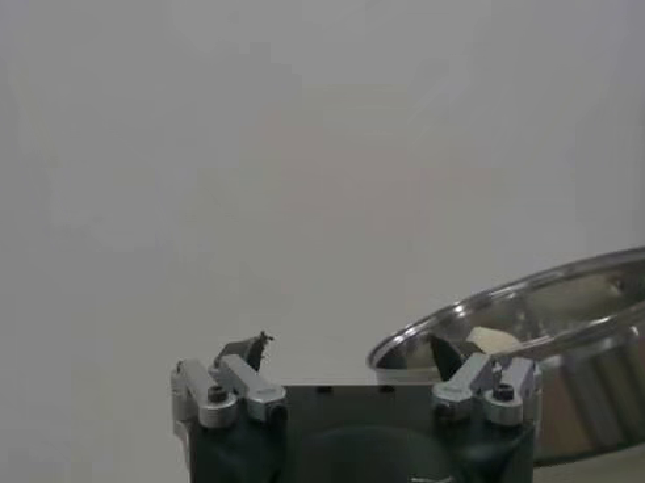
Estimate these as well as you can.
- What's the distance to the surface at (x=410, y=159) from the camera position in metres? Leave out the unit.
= 0.770
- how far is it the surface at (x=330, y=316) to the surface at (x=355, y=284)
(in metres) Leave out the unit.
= 0.068
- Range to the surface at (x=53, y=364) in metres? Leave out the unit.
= 0.624
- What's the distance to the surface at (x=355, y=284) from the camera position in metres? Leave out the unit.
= 0.720
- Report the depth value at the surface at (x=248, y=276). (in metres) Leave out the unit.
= 0.687
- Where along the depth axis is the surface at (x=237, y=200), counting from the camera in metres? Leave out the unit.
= 0.698
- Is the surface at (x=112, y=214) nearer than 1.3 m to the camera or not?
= yes
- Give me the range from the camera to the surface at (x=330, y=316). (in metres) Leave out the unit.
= 0.705
